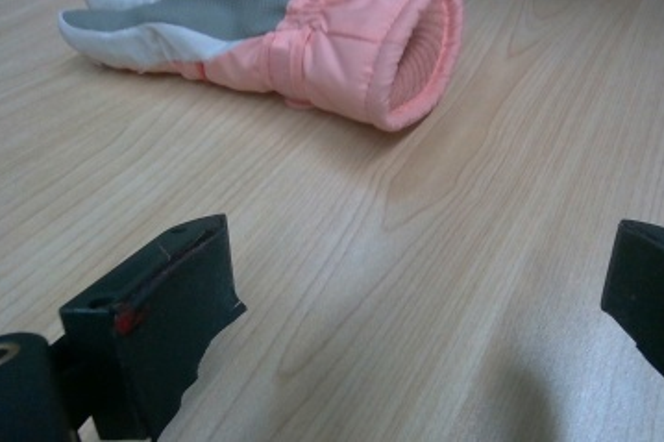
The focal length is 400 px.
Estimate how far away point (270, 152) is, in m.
0.166
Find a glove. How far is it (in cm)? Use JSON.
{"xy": [356, 56], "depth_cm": 14.4}
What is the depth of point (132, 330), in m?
0.060
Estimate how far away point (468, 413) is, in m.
0.103
